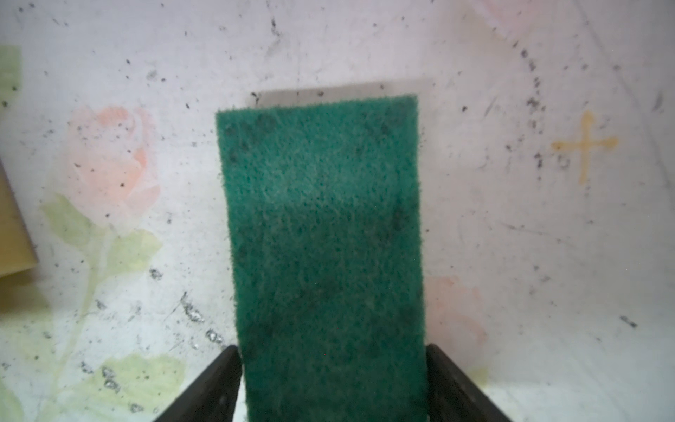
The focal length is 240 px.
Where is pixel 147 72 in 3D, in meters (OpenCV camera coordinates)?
(-0.076, -0.058, 0.097)

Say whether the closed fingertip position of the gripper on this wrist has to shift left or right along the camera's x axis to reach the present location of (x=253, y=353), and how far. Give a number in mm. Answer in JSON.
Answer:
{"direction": "left", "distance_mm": 27}

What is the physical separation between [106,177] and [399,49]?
13.3 cm

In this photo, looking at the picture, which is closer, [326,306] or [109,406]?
[326,306]

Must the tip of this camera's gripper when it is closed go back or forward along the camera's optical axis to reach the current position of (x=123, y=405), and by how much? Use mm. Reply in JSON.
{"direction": "forward", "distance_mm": 18}

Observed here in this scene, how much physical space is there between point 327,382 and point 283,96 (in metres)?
0.10

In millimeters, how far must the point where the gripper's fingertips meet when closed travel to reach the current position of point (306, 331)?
20

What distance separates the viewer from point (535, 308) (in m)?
0.10

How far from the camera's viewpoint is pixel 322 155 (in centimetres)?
7.8

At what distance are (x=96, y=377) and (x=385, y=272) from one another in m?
0.14

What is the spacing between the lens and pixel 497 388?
108 mm

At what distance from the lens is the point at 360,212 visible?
0.260ft

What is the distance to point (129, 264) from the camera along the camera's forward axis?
105 mm

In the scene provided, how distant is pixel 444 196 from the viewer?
0.10 metres

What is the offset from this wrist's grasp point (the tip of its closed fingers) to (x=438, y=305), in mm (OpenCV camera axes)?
(49, -16, 10)

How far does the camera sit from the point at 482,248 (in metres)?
0.10

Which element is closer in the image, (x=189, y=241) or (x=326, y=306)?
(x=326, y=306)

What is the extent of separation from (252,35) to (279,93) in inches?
0.92

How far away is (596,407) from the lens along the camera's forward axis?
0.11 meters

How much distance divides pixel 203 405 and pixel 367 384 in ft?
0.17

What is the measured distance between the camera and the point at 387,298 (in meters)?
0.08

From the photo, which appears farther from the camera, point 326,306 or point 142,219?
point 142,219

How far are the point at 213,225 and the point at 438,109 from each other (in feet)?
0.35

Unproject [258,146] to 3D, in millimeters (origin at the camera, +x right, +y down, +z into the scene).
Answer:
(-24, -24, 78)

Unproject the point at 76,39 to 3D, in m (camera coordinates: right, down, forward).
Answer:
(-0.103, -0.071, 0.096)
